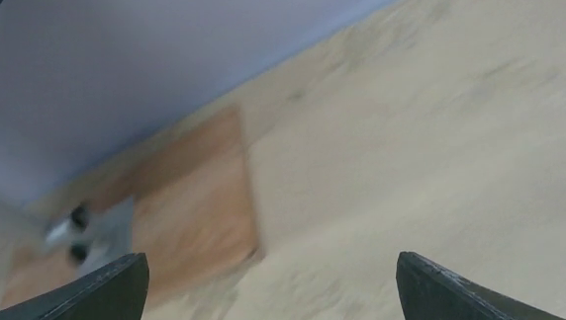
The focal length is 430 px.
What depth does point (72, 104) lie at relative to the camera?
596 millimetres

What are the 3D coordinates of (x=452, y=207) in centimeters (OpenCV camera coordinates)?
(13.7, 3.9, 34.6)

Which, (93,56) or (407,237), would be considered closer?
(407,237)

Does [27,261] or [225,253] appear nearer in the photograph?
[225,253]

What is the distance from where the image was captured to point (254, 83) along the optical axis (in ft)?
1.867

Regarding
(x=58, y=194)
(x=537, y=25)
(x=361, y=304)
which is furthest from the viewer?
(x=58, y=194)

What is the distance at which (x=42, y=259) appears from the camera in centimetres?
60.3

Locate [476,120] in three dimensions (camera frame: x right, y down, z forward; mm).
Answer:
(167, -34, 377)

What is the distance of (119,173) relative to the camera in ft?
2.013

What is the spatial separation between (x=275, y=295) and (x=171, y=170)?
0.238 meters

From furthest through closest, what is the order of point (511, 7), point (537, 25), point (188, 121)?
point (188, 121), point (511, 7), point (537, 25)

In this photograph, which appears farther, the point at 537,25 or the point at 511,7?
the point at 511,7

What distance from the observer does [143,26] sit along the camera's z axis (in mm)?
521

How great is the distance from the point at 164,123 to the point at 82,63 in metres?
0.133

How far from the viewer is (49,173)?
702 mm

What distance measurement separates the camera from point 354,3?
21.11 inches

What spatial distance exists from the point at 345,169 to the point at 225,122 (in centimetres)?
18.7

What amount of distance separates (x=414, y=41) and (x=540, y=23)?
0.115m

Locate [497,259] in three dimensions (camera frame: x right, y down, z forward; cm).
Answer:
(15.5, 7.2, 30.9)

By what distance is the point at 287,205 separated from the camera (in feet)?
1.431

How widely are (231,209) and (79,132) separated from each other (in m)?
0.321

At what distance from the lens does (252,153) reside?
502mm

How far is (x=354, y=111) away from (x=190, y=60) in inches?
9.41
